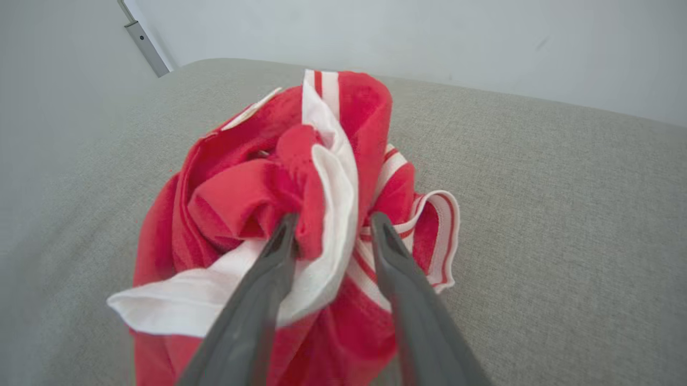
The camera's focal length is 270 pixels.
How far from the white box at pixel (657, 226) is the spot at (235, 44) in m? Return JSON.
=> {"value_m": null}
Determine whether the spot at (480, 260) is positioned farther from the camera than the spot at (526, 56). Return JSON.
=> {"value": false}
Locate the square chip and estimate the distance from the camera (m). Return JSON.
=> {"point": null, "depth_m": null}
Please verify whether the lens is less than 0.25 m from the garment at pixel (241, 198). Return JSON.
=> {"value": true}
